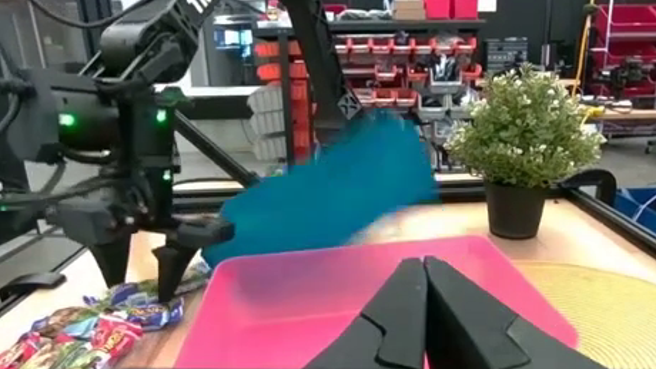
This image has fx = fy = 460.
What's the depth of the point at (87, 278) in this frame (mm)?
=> 567 millimeters
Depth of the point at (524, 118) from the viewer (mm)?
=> 516 millimeters
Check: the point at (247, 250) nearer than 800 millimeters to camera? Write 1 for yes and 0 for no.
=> 1
